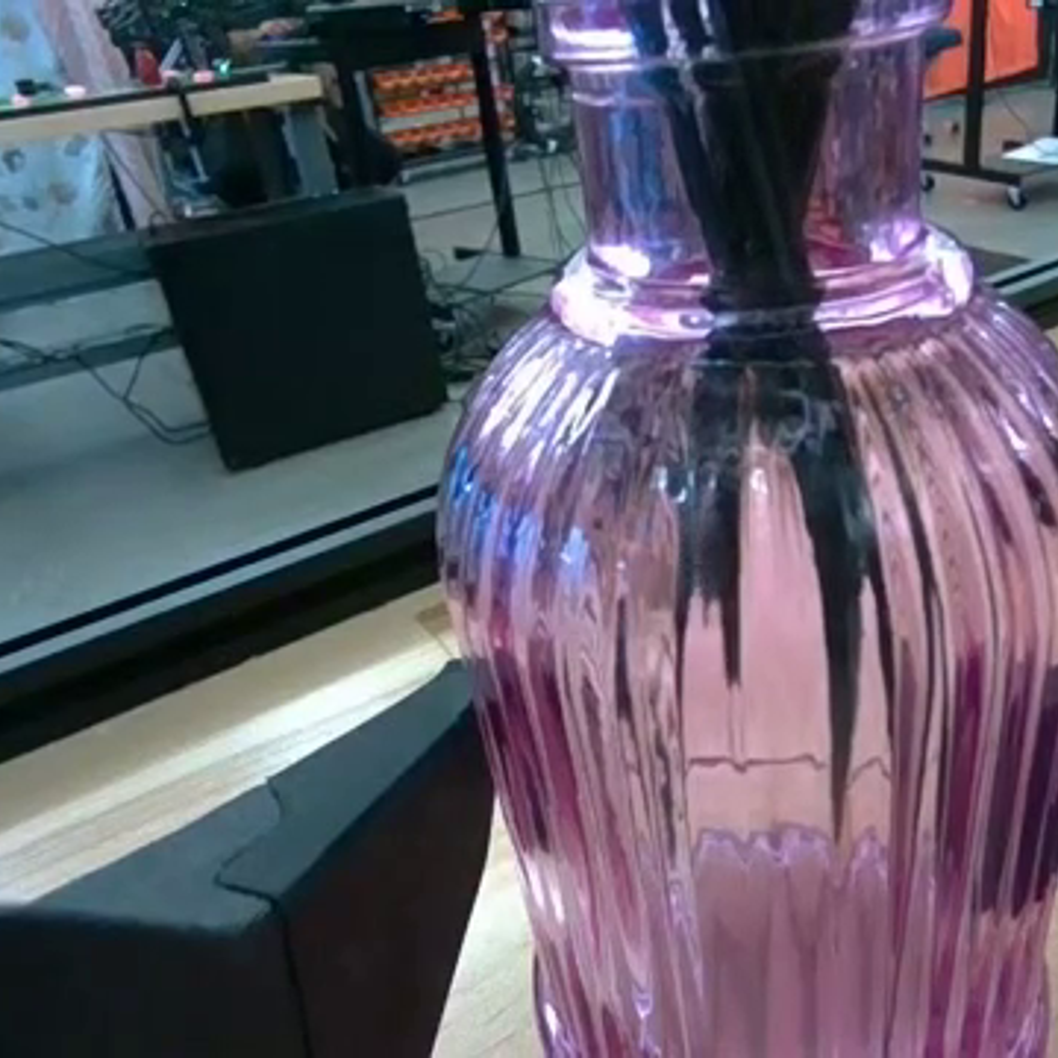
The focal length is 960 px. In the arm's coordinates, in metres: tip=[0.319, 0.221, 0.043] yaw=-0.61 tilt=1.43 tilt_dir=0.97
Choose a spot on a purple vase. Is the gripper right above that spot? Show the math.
Purple vase: pixel (783, 509)
Where the gripper would land: (760, 1007)
Gap right in the picture ≈ 0.002 m
Gap up in the picture ≈ -0.023 m, ignoring height (the point only appears above the landing spot because of the viewpoint)
Picture right, in the arm's axes = (cos(yaw), sin(yaw)) = (cos(-0.61), sin(-0.61)) = (0.820, -0.573)
Picture up, in the arm's axes = (-sin(yaw), cos(yaw)) = (0.573, 0.820)
Move = gap right * picture right + gap up * picture up = 0.002 * (0.820, -0.573) + (-0.023) * (0.573, 0.820) = (-0.012, -0.020) m
Goal = tip + move = (0.319, 0.221) + (-0.012, -0.020) = (0.307, 0.201) m
Distance to move = sqrt((-0.012)^2 + (-0.020)^2) = 0.023 m
Lined up (within 0.02 m)? 0.023 >= 0.02, so no
